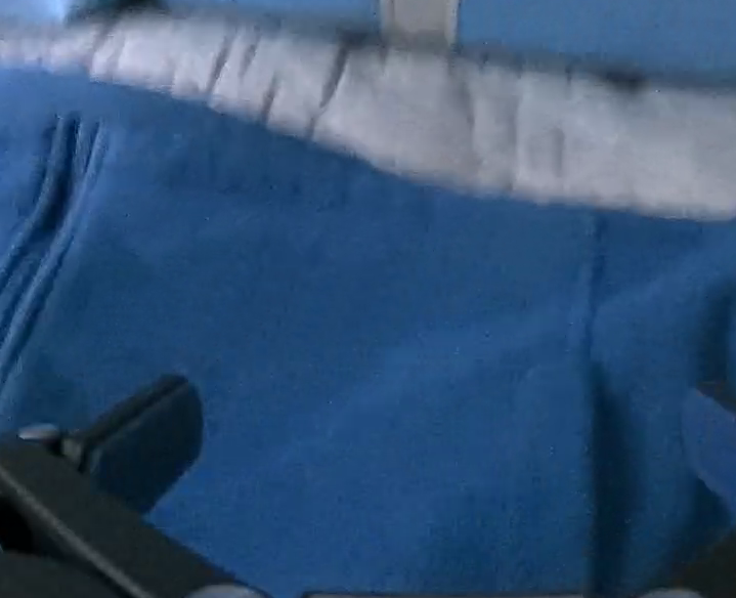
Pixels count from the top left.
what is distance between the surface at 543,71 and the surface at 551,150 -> 6.7cm
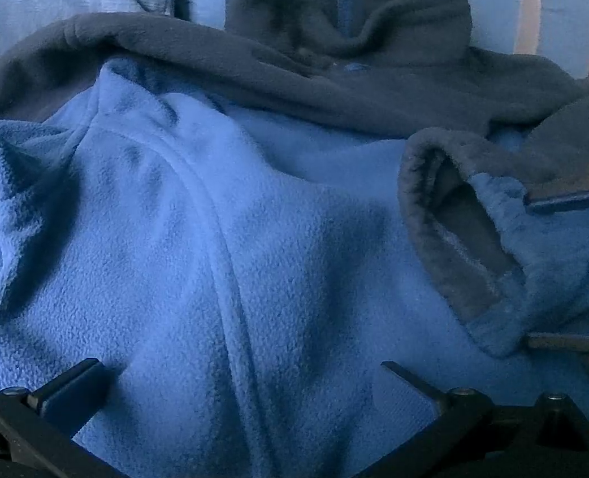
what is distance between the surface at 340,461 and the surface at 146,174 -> 15.6cm
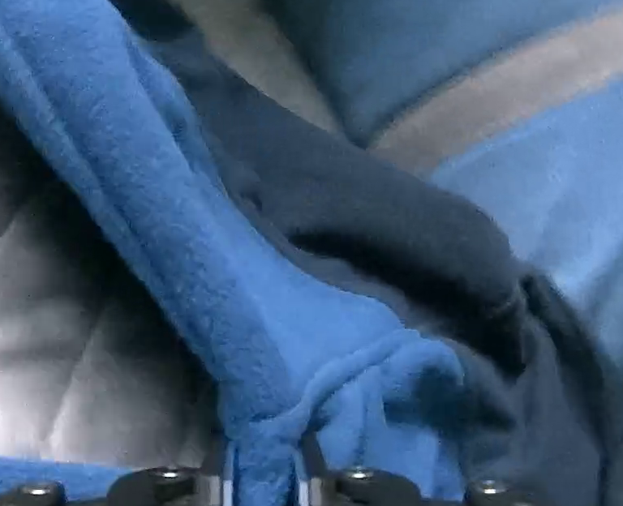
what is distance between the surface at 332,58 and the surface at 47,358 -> 32.7cm
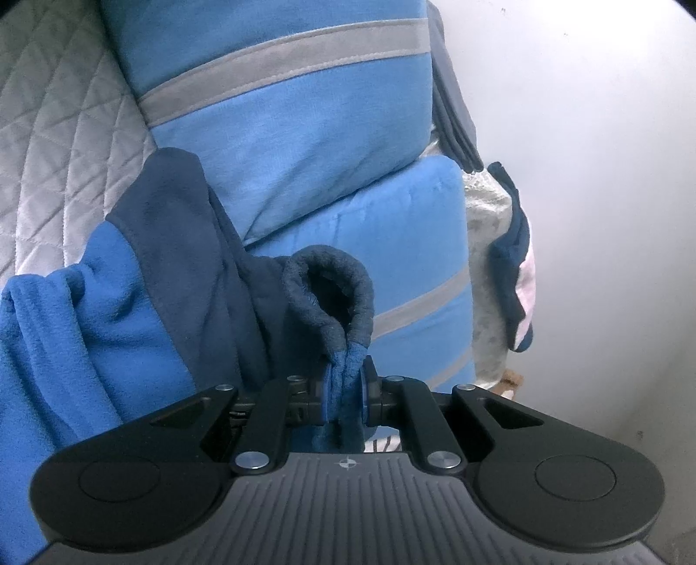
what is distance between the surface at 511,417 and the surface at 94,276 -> 23.0cm
